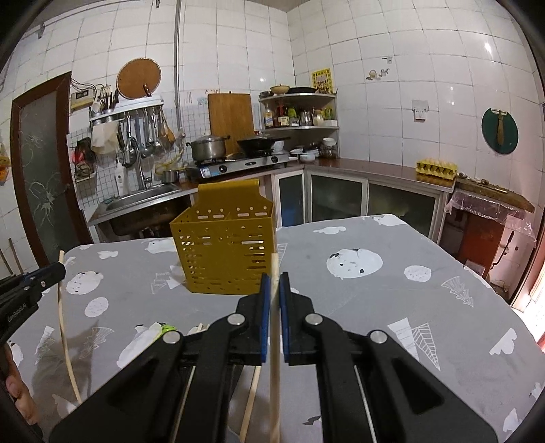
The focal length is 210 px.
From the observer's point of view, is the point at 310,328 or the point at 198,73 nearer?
the point at 310,328

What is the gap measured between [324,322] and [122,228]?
1.267 metres

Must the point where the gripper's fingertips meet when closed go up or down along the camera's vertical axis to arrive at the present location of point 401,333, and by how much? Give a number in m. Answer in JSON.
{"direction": "down", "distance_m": 0.109}

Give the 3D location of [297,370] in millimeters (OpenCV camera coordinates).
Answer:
(27, 165, 195)

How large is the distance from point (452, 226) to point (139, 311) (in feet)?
6.032

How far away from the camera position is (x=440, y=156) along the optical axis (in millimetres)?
1181

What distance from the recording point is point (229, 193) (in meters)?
0.341

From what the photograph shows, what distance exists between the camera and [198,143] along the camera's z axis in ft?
4.190

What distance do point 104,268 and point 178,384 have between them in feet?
1.713

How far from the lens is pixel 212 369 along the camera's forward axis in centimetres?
4.7

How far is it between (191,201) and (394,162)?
1.607 metres

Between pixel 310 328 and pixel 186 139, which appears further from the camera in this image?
pixel 186 139

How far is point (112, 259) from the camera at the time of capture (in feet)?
1.398

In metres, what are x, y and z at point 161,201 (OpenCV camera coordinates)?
(-0.595, -0.119, 1.005)

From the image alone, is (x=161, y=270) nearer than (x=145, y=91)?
Yes

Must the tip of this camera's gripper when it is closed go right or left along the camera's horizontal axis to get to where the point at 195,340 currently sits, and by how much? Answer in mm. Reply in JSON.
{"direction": "left", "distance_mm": 29}

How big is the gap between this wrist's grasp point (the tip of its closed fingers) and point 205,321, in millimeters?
203

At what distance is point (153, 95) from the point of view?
1218 mm

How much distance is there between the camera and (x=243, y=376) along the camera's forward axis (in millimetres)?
190

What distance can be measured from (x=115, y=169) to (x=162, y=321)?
1.498 m

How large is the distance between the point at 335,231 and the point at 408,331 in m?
0.308

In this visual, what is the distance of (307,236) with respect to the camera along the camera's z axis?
480 millimetres

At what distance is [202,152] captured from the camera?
1299 millimetres

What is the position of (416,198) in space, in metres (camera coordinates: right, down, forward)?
(0.837, -0.146, 1.018)

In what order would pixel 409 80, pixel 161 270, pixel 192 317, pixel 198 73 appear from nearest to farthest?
pixel 192 317 → pixel 161 270 → pixel 409 80 → pixel 198 73

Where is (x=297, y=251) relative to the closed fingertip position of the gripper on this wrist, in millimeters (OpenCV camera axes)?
(49, 21, 299)

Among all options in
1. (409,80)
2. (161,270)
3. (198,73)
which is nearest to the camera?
(161,270)
